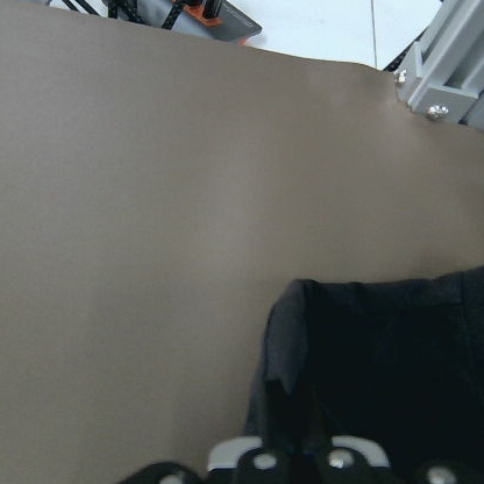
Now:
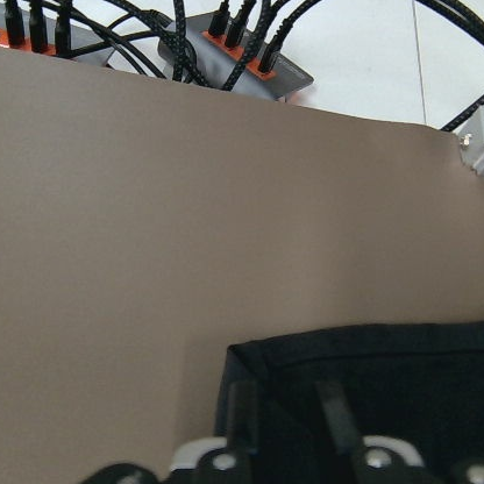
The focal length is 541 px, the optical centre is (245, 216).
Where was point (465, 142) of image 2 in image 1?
[401, 79]
